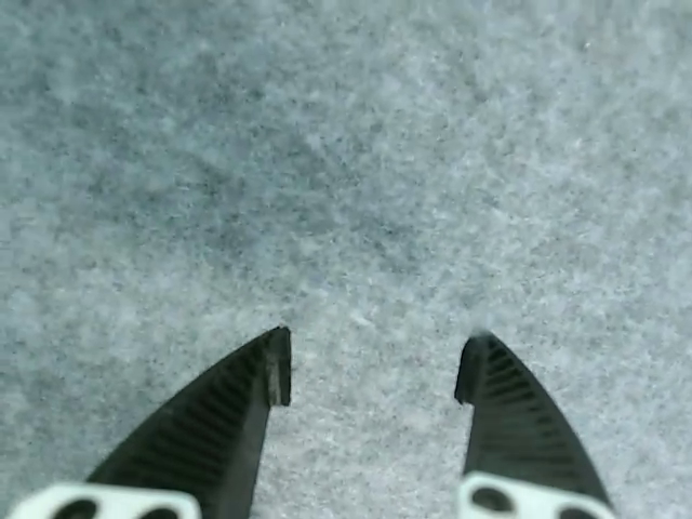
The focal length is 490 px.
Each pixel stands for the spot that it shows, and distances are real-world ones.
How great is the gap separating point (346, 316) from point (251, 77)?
7.4cm

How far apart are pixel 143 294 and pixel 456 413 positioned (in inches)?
4.16

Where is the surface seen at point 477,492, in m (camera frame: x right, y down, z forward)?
(0.021, 0.037, 0.076)

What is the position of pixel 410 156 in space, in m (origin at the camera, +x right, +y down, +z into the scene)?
(0.021, -0.028, 0.141)

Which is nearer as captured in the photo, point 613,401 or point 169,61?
point 169,61

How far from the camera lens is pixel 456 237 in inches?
5.79

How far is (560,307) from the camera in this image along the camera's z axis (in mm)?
154

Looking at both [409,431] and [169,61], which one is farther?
[409,431]

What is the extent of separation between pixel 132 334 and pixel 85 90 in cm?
7.1

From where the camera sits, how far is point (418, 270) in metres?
0.149

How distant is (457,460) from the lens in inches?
6.48

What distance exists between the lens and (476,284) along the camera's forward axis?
0.495ft

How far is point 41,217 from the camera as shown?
0.140 metres

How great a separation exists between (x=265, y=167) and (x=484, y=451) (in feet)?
0.302

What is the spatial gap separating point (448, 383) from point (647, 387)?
0.067m

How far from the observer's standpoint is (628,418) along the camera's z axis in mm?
164

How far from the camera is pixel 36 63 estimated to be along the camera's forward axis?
0.427 ft

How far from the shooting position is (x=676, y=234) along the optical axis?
0.494 ft

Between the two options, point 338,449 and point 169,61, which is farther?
point 338,449

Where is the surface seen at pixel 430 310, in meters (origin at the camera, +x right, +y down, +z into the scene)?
(0.029, 0.017, 0.152)

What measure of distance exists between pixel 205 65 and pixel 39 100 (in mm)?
46
